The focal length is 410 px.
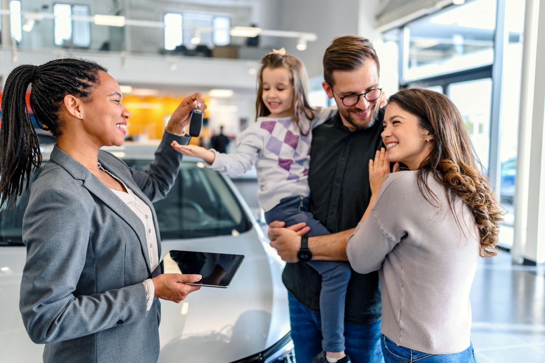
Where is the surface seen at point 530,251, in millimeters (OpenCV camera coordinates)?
(2849, 771, 4551)

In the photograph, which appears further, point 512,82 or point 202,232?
point 512,82

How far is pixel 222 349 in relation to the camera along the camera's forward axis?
1412 millimetres

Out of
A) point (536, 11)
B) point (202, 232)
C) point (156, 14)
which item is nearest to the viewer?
point (202, 232)

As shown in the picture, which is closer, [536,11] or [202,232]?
[202,232]

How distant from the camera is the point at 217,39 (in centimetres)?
1280

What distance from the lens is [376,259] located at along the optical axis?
3.80ft

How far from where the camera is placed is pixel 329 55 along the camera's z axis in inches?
54.7

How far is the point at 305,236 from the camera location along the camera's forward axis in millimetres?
1439

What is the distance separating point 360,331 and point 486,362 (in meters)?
1.70

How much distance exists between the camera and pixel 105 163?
46.9 inches

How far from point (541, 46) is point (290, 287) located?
4.13 m

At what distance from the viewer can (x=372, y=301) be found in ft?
4.61

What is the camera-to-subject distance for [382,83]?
23.5ft

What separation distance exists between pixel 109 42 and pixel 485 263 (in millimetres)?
9587

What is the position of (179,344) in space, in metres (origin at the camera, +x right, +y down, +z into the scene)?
(-0.31, 0.55, 1.39)

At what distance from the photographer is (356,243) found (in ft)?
3.92

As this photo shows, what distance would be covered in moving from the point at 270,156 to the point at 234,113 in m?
11.9

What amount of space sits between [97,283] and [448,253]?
873mm

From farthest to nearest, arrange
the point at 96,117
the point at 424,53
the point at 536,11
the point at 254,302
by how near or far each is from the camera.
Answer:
the point at 424,53 → the point at 536,11 → the point at 254,302 → the point at 96,117

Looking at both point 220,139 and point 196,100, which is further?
point 220,139

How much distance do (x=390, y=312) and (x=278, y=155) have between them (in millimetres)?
748

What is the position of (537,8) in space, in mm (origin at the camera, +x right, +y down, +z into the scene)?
(2765, -1808, 4309)
